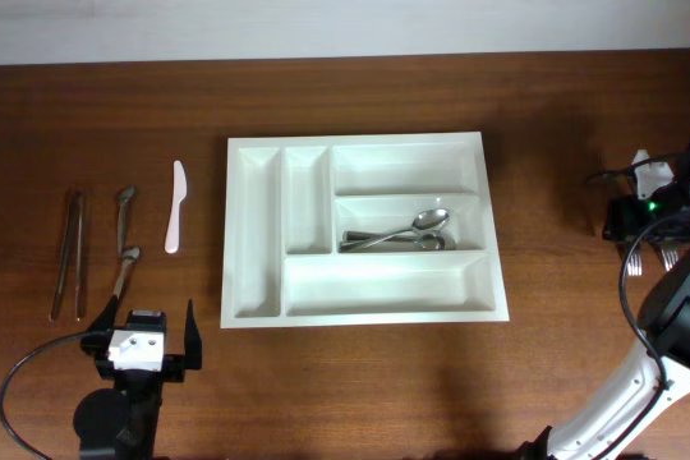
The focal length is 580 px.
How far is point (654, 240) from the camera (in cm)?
86.5
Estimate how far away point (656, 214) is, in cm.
82.0
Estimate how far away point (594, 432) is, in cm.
63.8
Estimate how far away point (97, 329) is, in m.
0.709
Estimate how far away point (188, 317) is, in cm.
74.5
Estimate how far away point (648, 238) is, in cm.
86.3
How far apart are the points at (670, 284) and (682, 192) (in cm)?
25.6
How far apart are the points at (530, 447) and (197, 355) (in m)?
0.425
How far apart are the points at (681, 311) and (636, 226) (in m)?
0.346
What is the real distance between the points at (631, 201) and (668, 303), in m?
0.366
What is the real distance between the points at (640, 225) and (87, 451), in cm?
78.7
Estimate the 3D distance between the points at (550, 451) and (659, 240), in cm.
38.5
